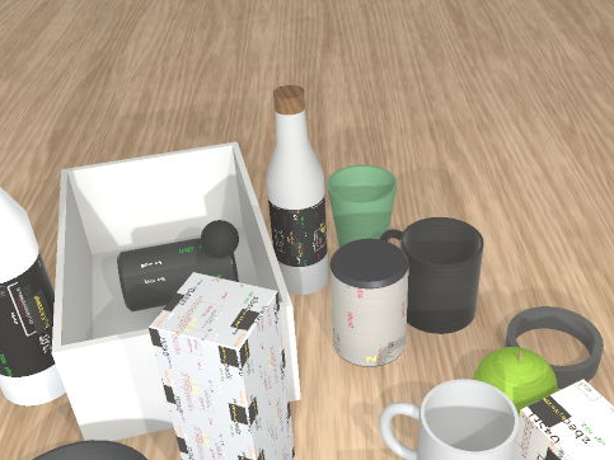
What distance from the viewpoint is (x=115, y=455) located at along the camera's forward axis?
0.62 meters

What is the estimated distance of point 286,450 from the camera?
0.62 meters

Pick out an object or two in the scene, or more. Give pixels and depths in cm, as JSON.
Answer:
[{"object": "bottle", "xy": [296, 197], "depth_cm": 74.9}, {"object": "mug", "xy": [441, 285], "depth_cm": 72.4}, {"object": "ball", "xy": [219, 239], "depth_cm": 75.5}]

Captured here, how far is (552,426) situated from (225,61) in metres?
0.98

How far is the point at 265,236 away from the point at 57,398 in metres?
0.26

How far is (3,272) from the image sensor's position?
0.62 m

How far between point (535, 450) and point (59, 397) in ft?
1.47

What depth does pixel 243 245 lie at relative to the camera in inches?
35.43

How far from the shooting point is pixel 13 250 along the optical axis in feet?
2.05

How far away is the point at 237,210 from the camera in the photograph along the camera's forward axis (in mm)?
915

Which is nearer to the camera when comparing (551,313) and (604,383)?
(604,383)

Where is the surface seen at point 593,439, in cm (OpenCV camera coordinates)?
(21.7, 15.8, 55.1)

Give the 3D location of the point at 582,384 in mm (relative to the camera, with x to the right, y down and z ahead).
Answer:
(225, 126, 596)

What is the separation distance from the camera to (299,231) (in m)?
0.77

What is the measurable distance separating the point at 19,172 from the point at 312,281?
0.51 meters

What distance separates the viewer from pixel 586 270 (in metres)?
0.83
